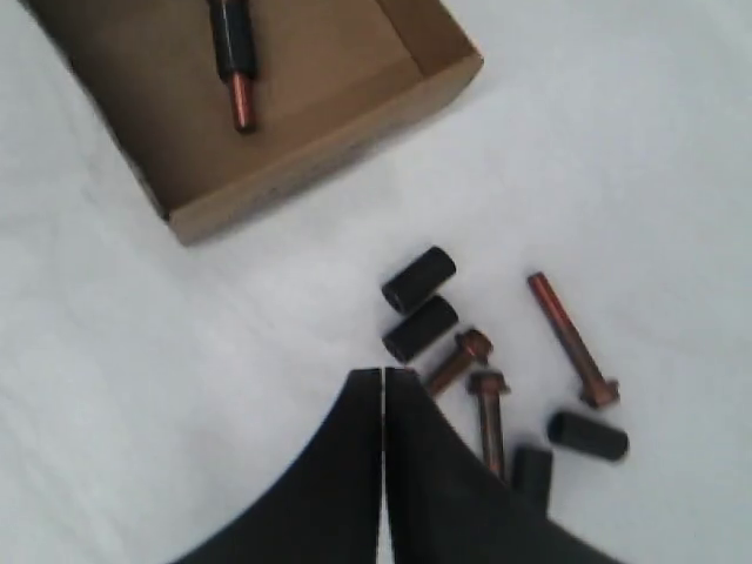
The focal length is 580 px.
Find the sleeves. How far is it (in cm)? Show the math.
Pixel: (420, 279)
Edges: (390, 305), (449, 257)
Apparent size = √((449 - 390)² + (305 - 257)²) = 76 px
Physical size ≈ 3.7 cm
Depth = focal length · physical size / apparent size = 580 · 3.7 / 76 = 28.2 cm
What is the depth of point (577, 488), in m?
0.294
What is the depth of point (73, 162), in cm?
26.5
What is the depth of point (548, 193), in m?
0.317
